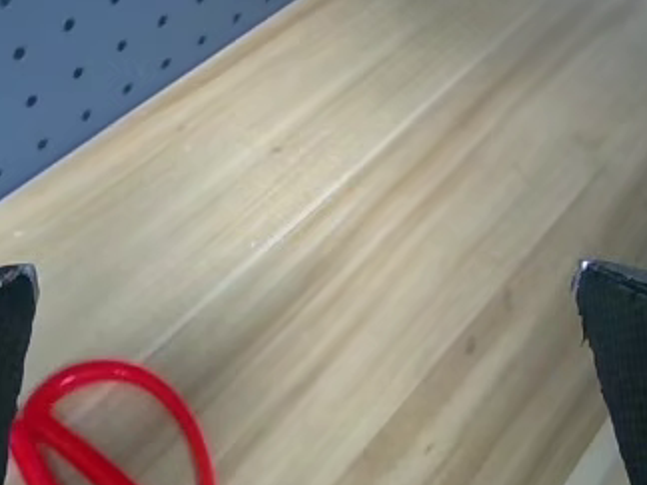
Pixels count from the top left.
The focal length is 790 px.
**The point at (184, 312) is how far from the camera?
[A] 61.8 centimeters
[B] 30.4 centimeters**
B

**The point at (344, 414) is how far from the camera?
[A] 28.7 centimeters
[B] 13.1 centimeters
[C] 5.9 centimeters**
A

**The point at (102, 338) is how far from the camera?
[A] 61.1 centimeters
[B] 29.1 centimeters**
B

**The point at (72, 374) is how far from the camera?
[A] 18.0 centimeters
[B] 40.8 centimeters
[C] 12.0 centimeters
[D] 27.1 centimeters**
D

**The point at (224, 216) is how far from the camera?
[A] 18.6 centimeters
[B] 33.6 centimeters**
B

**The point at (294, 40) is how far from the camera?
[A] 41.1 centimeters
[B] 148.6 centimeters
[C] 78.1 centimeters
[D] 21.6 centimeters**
A

